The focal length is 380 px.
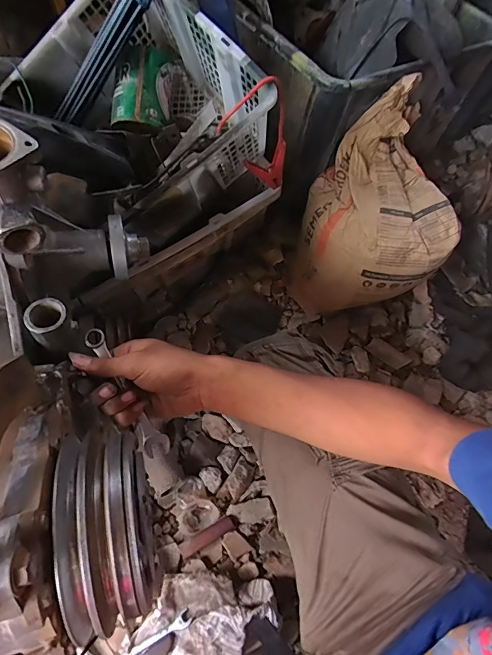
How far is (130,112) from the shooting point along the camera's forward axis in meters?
0.636

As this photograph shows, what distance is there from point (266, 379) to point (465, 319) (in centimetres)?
62.6

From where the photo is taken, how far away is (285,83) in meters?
0.734

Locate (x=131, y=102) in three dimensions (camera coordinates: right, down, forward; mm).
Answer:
(-190, -373, 636)

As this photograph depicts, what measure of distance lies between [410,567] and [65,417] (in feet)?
1.293

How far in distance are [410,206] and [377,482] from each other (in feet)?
1.784

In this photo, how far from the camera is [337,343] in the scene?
2.902 ft

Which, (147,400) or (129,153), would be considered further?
(129,153)

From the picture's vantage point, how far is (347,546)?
44.8 cm

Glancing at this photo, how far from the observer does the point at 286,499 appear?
499 millimetres

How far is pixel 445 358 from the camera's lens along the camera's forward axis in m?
0.831

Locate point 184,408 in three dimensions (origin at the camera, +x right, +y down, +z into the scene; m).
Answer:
(-0.061, 0.080, 0.378)

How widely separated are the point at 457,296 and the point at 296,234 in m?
0.383

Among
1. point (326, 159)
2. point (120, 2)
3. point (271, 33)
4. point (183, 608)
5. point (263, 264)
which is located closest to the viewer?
point (120, 2)

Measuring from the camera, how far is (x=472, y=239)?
901 mm

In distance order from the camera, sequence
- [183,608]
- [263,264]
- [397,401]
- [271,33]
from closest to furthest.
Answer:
[397,401] → [183,608] → [271,33] → [263,264]

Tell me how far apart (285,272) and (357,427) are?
2.024 ft

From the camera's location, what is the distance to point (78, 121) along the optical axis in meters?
0.664

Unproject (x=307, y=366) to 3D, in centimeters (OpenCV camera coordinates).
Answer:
(8.6, 5.6, 54.3)

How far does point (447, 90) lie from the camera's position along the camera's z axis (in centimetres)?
71.0

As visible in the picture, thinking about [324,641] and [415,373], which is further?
[415,373]

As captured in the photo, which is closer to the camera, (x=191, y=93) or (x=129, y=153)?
(x=129, y=153)

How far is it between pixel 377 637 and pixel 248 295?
2.193ft
